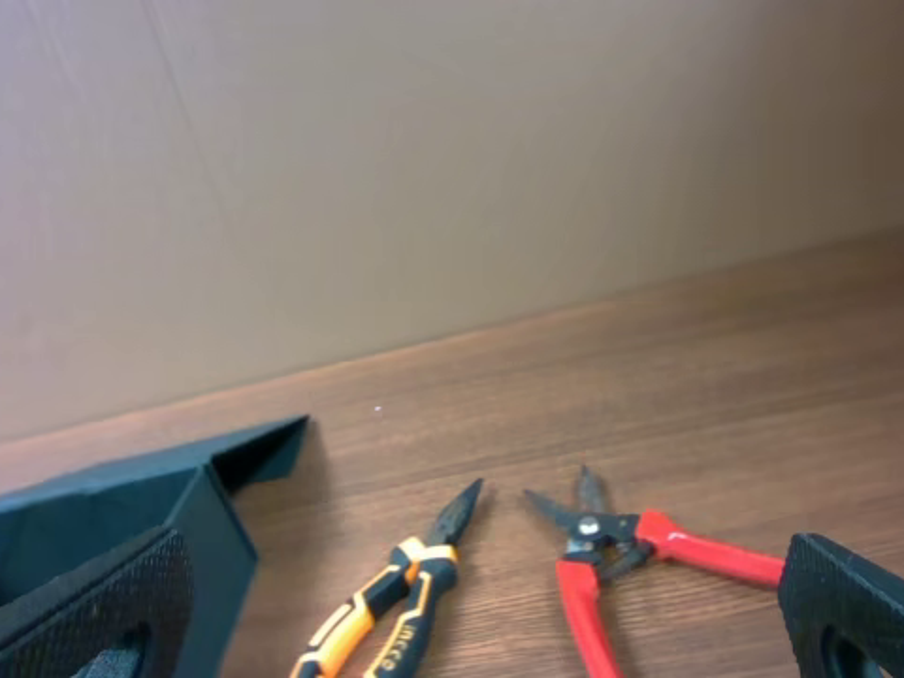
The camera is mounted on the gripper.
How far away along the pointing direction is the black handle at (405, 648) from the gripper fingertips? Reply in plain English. The forward offset of the black handle at (405, 648) from the gripper's fingertips along the gripper's axis is 12.6 cm.
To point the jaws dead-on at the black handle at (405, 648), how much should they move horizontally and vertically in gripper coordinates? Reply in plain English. In the gripper's frame, pointing the fingers straight at the black handle at (405, 648) calls for a shift of 4.0 cm left and 18.0 cm down.
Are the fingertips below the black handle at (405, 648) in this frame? No.
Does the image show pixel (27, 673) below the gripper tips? Yes.
